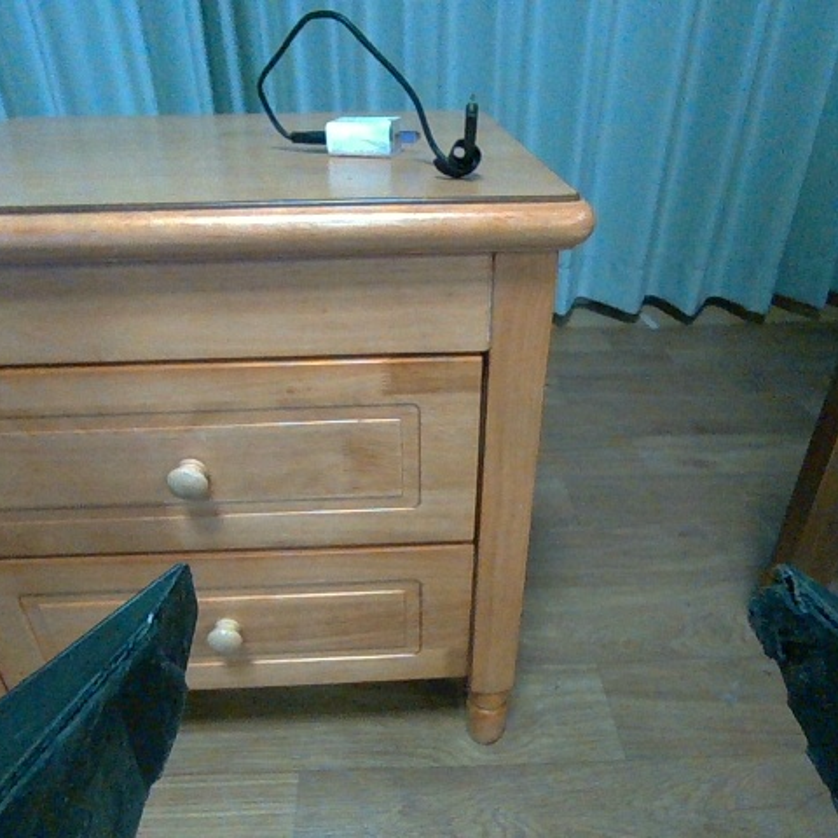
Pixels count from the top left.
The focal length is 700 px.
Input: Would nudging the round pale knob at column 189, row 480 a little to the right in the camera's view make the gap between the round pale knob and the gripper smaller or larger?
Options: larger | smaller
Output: smaller
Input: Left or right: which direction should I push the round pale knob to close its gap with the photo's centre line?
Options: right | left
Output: right
